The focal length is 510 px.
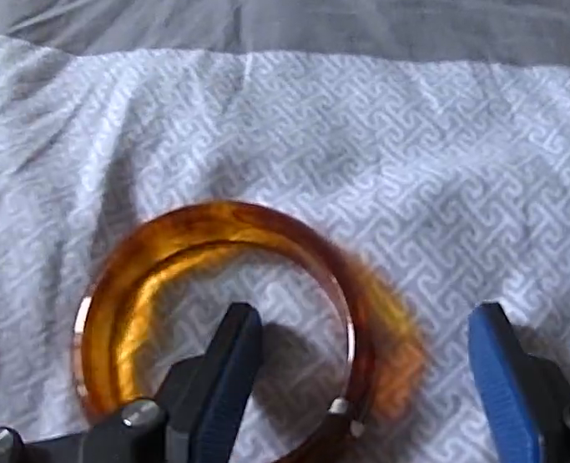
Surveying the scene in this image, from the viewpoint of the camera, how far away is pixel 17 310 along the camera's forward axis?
12.4 cm

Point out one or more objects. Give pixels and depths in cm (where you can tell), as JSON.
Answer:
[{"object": "amber bangle", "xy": [111, 324]}, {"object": "striped bed", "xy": [375, 120], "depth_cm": 15.8}]

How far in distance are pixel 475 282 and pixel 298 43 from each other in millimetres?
110

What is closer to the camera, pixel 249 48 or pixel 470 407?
pixel 470 407

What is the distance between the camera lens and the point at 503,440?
0.083m

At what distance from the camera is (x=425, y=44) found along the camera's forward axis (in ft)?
0.585

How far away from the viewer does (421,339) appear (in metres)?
0.119

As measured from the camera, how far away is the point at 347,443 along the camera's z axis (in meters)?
0.106

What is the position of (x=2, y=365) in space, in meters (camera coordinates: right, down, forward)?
(-0.075, 0.036, 0.116)

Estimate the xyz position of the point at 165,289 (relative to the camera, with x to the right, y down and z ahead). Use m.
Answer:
(-0.031, 0.015, 0.129)

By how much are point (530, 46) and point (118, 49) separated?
6.48 inches

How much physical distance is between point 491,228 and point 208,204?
0.077 m

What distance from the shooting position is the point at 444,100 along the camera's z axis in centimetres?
16.1

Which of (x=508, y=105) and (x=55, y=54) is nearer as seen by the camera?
(x=508, y=105)

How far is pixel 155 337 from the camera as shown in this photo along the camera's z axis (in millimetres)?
122

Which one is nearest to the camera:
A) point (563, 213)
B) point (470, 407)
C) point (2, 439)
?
point (2, 439)

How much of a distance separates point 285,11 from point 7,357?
162mm

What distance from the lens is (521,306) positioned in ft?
0.395
